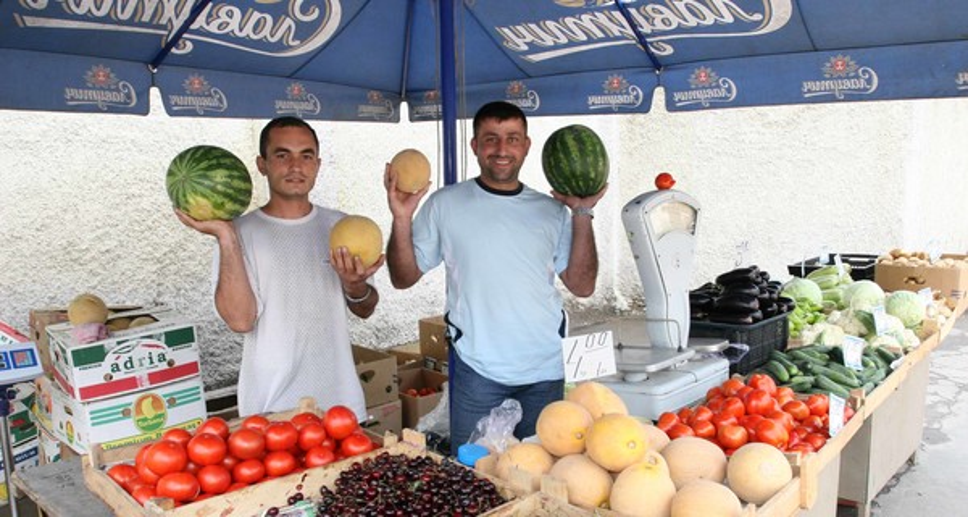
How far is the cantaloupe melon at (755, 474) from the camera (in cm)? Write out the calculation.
Edges: (726, 473), (793, 473)
Actual size ≈ 18.3 cm
Apparent size = 793 - 726 = 67 px
Focal length ≈ 720 px
Depth = focal length × actual size / apparent size = 720 × 18.3 / 67 = 196.7 cm
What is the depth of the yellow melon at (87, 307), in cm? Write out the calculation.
Edges: (66, 309), (108, 309)
Actual size ≈ 21.6 cm
Apparent size = 108 - 66 = 42 px
Depth = focal length × actual size / apparent size = 720 × 21.6 / 42 = 370.3 cm
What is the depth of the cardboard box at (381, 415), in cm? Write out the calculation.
Edges: (364, 427), (402, 427)
Actual size ≈ 24.8 cm
Apparent size = 402 - 364 = 38 px
Depth = focal length × actual size / apparent size = 720 × 24.8 / 38 = 469.9 cm
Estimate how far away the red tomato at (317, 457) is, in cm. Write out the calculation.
Edges: (303, 459), (335, 454)
Actual size ≈ 9.5 cm
Apparent size = √((335 - 303)² + (459 - 454)²) = 32 px
Depth = focal length × actual size / apparent size = 720 × 9.5 / 32 = 213.8 cm
